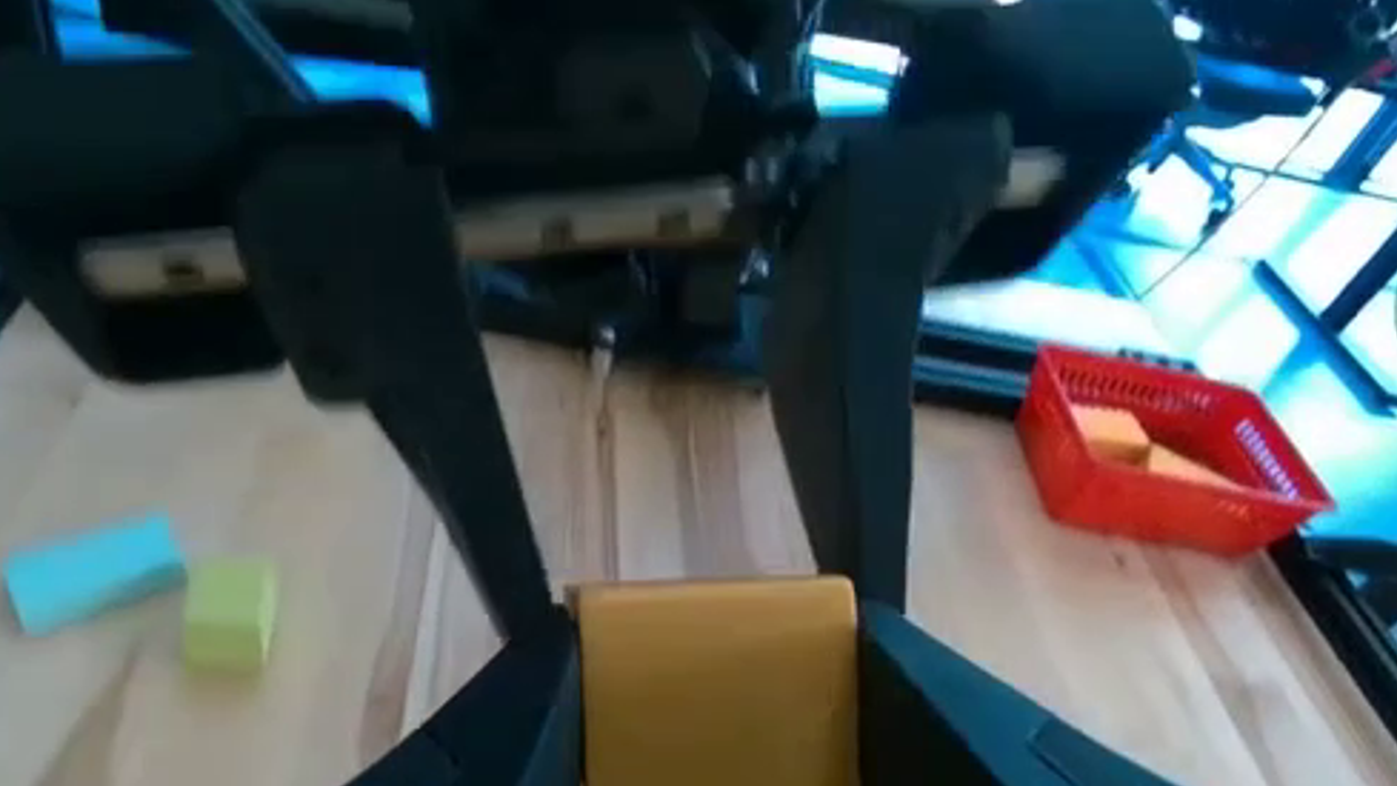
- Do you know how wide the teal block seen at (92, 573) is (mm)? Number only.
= 30
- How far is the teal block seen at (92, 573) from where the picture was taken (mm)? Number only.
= 357
